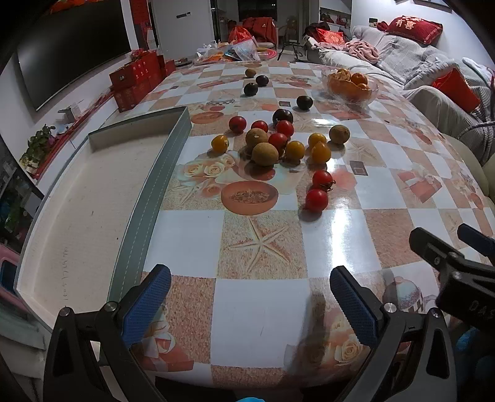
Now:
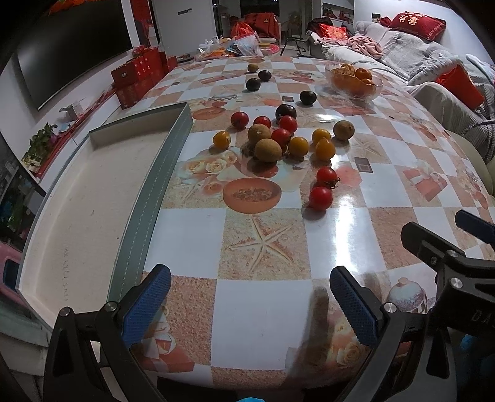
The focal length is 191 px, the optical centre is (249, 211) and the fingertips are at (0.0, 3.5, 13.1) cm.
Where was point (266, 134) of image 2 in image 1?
[264, 138]
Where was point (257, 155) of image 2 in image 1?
[255, 159]
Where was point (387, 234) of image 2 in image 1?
[382, 235]
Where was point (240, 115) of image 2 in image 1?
[238, 120]
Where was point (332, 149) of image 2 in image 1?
[328, 153]
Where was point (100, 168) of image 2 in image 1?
[99, 169]
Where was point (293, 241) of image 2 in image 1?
[290, 241]
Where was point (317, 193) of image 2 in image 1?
[313, 196]
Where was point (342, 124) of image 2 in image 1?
[338, 128]
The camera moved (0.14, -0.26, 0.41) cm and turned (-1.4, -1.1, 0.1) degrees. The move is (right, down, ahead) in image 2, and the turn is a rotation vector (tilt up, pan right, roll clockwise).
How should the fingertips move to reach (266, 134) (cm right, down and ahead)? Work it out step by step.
In image 1: (264, 138)
Lens distortion: small
Without the rotation = (264, 138) rotated by (1.4, 1.1, -0.1) degrees = (268, 132)
Parallax in x = 268 - 266 = 2 px, too small to triangulate
Estimated depth ~ 18.8 cm
Right of the camera ~ 1.8 cm
Down from the camera ~ -8.1 cm
Offset = (right, down, depth) - fingertips = (1.8, -8.1, 18.8) - (0.0, 3.5, 13.1) = (1.8, -11.6, 5.7) cm
Between the fingers? no
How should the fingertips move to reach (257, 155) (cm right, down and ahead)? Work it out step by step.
In image 1: (255, 159)
Lens distortion: small
Without the rotation = (255, 159) rotated by (1.4, 1.1, -0.1) degrees = (259, 154)
Parallax in x = 259 - 257 = 2 px, too small to triangulate
Estimated depth ~ 18.1 cm
Right of the camera ~ 0.8 cm
Down from the camera ~ -5.5 cm
Offset = (right, down, depth) - fingertips = (0.8, -5.5, 18.1) - (0.0, 3.5, 13.1) = (0.8, -9.0, 5.0) cm
Between the fingers? no
